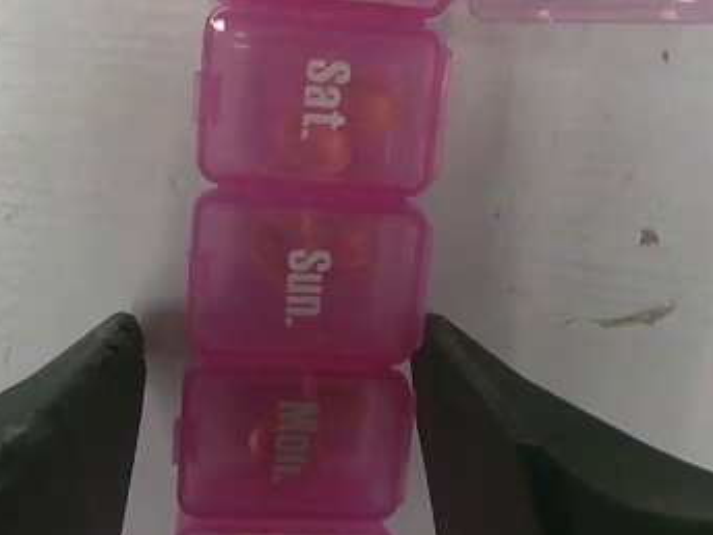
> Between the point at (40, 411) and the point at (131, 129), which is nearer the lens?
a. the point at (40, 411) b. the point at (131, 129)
a
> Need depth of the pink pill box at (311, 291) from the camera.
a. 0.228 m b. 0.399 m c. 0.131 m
c
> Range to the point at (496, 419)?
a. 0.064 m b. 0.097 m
b
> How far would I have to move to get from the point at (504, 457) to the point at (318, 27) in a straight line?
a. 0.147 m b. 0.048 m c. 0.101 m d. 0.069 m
d
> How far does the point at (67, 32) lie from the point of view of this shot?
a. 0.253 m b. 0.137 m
b
